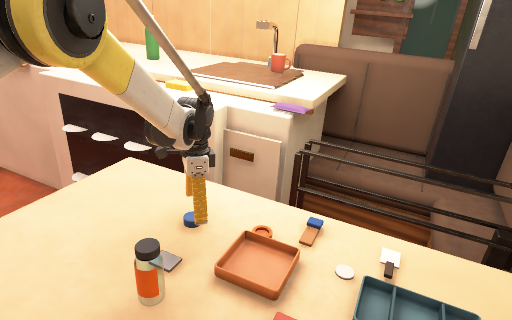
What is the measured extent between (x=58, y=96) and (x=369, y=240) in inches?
68.87

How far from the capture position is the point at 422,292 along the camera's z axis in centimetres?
71.9

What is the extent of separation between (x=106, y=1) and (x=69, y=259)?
2.609 metres

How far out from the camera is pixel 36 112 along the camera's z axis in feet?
6.930

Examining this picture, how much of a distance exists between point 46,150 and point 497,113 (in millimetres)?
2608

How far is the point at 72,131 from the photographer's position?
69.13 inches

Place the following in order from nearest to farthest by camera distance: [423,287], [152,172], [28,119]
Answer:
[423,287] → [152,172] → [28,119]

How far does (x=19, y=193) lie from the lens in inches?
89.21

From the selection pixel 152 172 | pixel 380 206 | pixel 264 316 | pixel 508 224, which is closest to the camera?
pixel 264 316

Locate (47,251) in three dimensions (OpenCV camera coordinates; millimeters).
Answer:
(-476, 209, 759)

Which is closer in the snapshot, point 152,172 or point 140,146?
point 152,172

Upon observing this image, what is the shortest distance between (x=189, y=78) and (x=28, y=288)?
53.4 cm

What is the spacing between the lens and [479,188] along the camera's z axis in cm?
168.1

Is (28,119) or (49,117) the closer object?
(49,117)

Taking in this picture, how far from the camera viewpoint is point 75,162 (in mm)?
1954

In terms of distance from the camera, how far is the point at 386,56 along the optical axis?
192.4 cm

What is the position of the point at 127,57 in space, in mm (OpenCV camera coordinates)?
(-170, -136, 441)

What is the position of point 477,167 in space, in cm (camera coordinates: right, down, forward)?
(110.0, 3.7, 165.0)

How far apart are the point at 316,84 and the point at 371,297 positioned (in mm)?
1252

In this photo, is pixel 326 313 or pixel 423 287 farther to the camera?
pixel 423 287

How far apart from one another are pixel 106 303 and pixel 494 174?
1.773 metres

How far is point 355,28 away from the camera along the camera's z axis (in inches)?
101.97

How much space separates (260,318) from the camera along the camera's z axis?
63.4 centimetres
